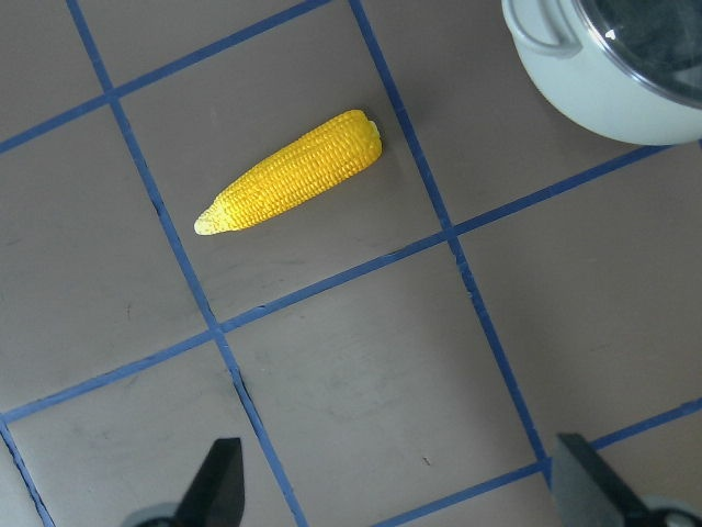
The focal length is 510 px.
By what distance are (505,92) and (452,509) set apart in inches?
15.59

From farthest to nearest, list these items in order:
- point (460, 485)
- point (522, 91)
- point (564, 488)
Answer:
point (460, 485), point (522, 91), point (564, 488)

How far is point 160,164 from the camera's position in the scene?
1.557 ft

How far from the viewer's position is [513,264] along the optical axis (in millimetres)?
468

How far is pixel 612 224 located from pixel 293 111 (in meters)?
0.309

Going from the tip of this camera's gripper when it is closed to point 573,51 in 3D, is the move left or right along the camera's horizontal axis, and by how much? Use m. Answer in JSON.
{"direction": "right", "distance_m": 0.132}

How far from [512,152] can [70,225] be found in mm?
420

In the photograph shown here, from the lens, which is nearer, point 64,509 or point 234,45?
point 234,45

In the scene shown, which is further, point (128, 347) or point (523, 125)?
point (128, 347)

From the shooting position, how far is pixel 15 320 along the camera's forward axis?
1.618 ft

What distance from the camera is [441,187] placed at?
1.526ft

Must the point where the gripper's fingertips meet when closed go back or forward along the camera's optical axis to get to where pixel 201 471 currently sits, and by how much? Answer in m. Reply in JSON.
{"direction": "back", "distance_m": 0.035}

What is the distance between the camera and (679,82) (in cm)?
32.3

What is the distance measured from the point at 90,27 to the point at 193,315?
0.283m

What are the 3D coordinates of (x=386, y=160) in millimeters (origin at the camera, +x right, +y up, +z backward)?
(28, 93, -466)

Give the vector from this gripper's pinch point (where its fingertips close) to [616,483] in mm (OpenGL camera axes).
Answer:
(48, 8, 44)

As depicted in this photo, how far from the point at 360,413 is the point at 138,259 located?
0.257 meters

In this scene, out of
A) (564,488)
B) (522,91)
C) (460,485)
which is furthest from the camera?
(460,485)

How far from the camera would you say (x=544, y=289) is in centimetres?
46.9

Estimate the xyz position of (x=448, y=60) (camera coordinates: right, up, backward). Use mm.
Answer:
(83, 181, -455)

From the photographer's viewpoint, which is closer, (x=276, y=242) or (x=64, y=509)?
(x=276, y=242)

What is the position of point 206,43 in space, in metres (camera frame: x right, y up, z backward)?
(-0.136, 0.200, -0.463)

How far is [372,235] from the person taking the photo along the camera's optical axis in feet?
1.548

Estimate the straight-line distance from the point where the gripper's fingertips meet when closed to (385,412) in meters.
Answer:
0.336

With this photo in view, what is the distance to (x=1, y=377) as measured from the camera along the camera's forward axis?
49.9cm

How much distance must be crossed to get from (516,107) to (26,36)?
0.456 m

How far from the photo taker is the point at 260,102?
46.6 cm
